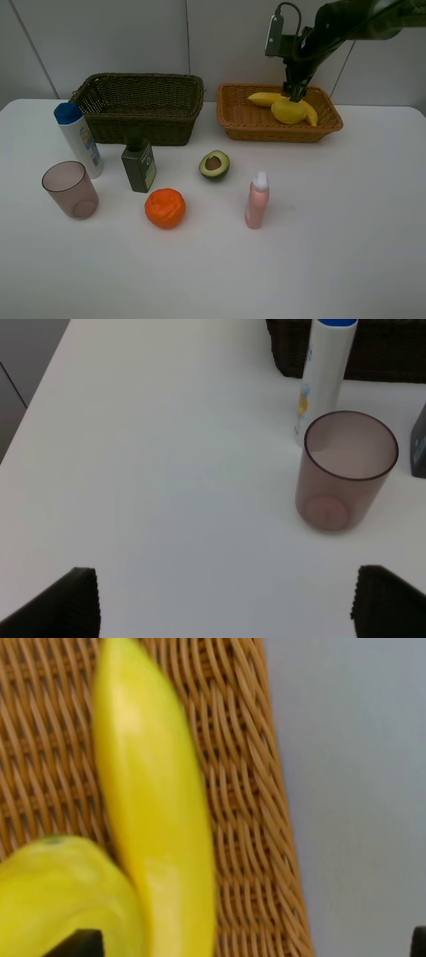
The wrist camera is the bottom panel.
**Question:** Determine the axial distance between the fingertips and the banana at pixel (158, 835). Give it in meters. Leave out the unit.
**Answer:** 0.051

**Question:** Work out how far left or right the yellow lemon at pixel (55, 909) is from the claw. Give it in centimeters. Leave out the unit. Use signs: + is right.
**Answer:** -6.0

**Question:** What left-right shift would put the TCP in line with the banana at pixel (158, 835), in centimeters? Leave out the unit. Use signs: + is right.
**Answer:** -3.4

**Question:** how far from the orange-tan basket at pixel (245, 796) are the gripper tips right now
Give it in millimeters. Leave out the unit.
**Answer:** 77

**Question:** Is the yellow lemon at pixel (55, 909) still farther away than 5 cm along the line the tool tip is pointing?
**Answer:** No

